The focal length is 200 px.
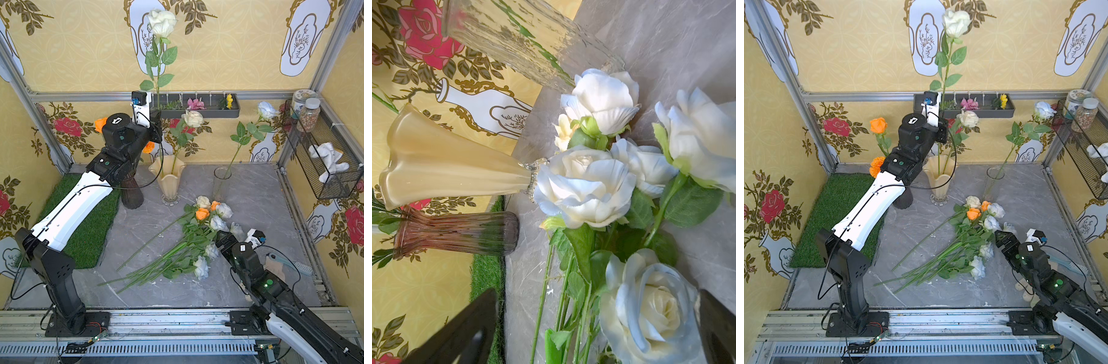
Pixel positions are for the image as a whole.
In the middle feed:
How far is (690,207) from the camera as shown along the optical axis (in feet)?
0.464

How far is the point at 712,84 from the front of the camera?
0.164m

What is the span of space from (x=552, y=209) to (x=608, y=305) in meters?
0.079

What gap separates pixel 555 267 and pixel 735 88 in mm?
319

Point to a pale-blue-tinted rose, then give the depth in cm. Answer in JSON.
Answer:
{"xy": [651, 308], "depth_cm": 12.8}

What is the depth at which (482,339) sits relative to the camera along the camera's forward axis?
0.308 ft

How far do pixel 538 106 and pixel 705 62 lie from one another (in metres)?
0.432

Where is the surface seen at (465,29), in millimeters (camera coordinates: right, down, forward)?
(-81, -135, 215)

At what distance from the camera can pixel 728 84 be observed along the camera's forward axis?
0.152 m

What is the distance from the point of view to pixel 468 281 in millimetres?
856

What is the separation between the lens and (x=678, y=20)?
0.208 metres

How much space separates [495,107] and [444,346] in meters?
0.601

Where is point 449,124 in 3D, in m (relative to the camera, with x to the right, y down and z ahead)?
(-0.278, -0.148, 0.632)

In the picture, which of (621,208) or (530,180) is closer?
(621,208)

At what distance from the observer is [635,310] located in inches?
4.84

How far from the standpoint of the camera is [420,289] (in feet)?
2.581

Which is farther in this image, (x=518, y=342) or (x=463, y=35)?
(x=518, y=342)

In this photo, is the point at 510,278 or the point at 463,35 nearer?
the point at 463,35
